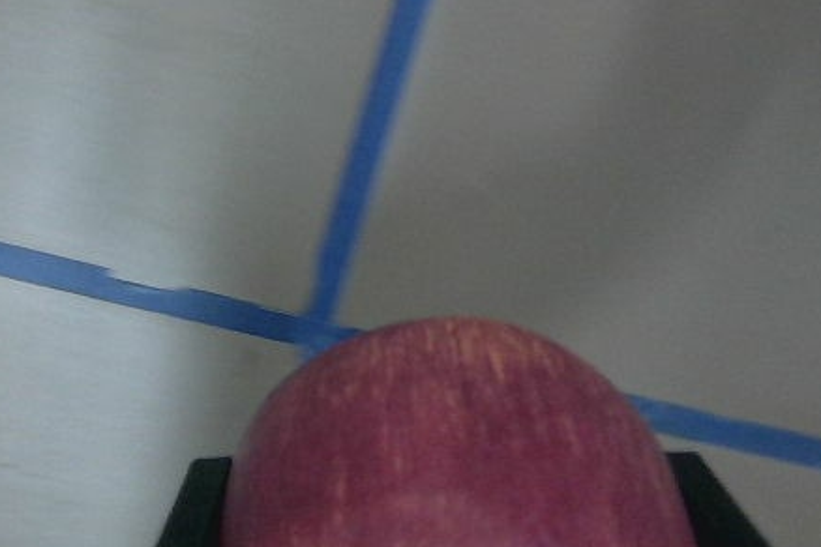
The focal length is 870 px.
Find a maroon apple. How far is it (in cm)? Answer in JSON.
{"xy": [447, 473], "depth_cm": 11.6}
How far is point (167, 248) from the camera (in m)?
0.25
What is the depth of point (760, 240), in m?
0.26
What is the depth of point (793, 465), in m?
0.27
